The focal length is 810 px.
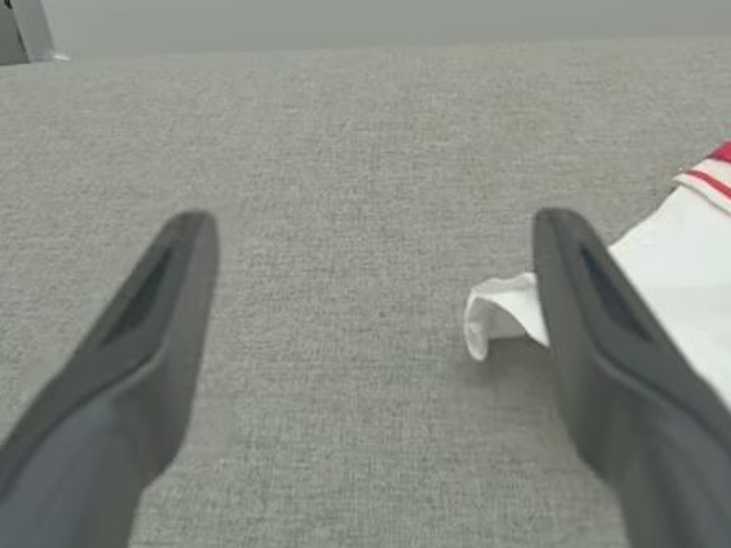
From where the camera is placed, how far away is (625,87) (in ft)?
1.202

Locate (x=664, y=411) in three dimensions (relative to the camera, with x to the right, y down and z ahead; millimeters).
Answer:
(28, 13, 77)

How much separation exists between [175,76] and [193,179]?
115mm

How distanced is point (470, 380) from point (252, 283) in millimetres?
81

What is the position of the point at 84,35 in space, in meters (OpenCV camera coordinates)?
(-0.256, -0.217, 0.699)

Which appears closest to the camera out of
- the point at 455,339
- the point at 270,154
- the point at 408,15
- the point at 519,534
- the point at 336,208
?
the point at 519,534

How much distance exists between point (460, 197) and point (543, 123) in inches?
2.58

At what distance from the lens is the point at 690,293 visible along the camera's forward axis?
9.27 inches

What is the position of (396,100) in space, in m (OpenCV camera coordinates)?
(0.014, -0.081, 0.367)

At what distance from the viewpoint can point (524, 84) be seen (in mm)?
376

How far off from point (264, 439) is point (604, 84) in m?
0.242

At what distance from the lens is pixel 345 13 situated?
66.5 centimetres

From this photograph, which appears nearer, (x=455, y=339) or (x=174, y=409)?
(x=174, y=409)

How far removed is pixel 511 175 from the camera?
31.0cm

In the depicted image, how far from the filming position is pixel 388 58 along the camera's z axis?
0.415m

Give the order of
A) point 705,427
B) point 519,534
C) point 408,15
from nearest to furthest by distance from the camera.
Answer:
point 705,427
point 519,534
point 408,15

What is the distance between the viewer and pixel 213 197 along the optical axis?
0.312 metres

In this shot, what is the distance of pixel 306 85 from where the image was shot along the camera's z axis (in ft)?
1.271

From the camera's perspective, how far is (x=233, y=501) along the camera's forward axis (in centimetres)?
21.5

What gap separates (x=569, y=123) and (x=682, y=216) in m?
0.087

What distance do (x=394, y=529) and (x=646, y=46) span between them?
309 mm

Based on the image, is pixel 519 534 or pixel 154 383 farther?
pixel 519 534

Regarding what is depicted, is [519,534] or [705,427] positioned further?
[519,534]
